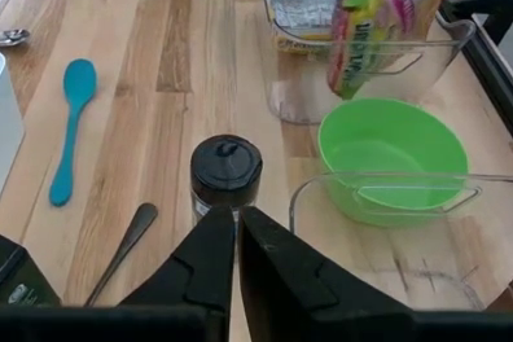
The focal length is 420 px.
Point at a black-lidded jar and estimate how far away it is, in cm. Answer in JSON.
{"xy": [227, 161], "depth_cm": 25.7}
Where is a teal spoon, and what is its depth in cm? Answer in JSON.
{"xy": [80, 73], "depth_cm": 45.6}
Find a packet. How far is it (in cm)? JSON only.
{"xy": [385, 11], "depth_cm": 31.5}
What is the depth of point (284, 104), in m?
0.443
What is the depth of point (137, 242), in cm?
33.9
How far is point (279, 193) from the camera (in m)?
0.370
